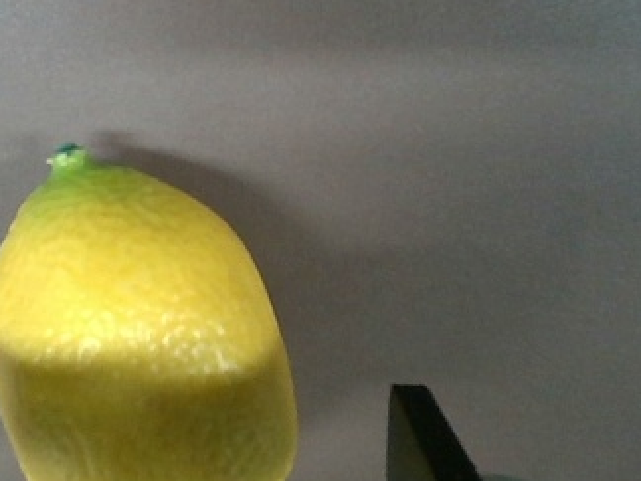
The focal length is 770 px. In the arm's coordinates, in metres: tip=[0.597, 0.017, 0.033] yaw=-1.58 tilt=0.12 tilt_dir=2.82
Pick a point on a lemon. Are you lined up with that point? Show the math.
Lemon: at (137, 359)
Where the gripper would land: (163, 421)
Gap right in the image ≈ -0.003 m
Gap up in the image ≈ 0.023 m
Image right, in the arm's axes = (cos(yaw), sin(yaw)) = (cos(-1.58), sin(-1.58)) = (-0.009, -1.000)
Image up, in the arm's axes = (-sin(yaw), cos(yaw)) = (1.000, -0.009)
Move = gap right × image right + gap up × image up = -0.003 × (-0.009, -1.000) + 0.023 × (1.000, -0.009) = (0.023, 0.003) m
New position = tip + move = (0.597, 0.017) + (0.023, 0.003) = (0.620, 0.020) m
Length of the move = √(0.023² + 0.003²) = 0.023 m
Lined up (within 0.02 m)? 0.023 ≥ 0.02, so no
